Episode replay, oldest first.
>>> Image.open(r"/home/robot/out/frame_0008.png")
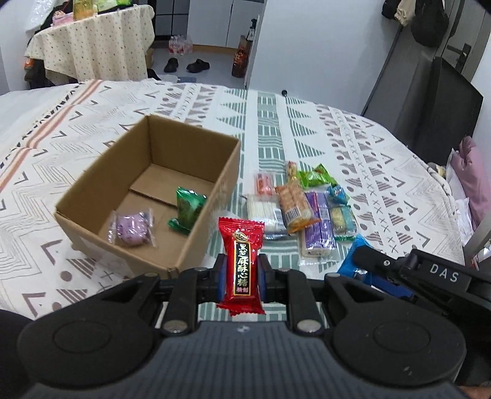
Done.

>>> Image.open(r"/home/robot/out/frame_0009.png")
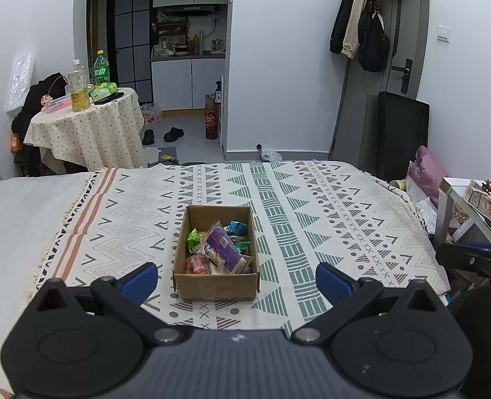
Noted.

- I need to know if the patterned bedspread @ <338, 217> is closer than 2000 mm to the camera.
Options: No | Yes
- Yes
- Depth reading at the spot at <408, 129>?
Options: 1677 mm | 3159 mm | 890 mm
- 890 mm
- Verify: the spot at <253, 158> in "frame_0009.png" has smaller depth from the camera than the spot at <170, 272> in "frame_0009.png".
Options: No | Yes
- No
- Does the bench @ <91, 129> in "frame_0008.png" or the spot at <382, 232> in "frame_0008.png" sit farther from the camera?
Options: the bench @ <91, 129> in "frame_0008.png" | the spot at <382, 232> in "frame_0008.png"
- the bench @ <91, 129> in "frame_0008.png"
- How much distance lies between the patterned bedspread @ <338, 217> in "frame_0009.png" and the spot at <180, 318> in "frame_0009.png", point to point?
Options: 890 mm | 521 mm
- 521 mm
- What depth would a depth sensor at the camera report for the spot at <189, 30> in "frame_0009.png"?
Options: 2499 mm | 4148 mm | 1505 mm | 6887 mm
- 2499 mm
